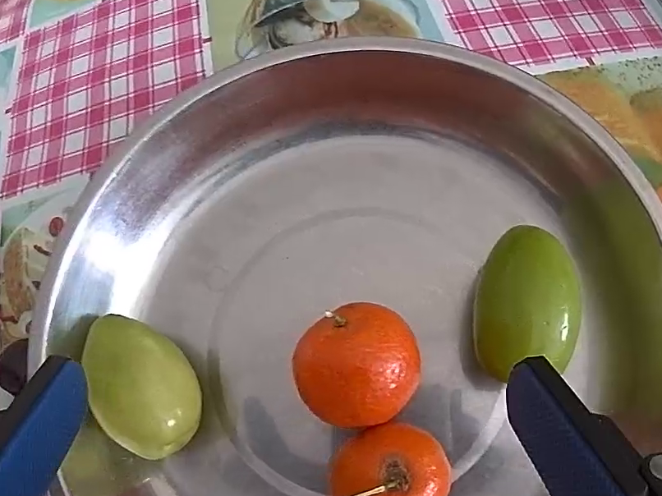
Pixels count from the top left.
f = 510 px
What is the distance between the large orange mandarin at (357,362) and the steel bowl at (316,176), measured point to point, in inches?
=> Around 3.5 in.
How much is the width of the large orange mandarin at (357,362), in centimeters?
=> Around 4.0 cm.
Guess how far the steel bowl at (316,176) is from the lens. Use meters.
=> Around 0.207 m.
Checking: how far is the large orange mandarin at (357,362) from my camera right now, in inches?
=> Around 5.6 in.
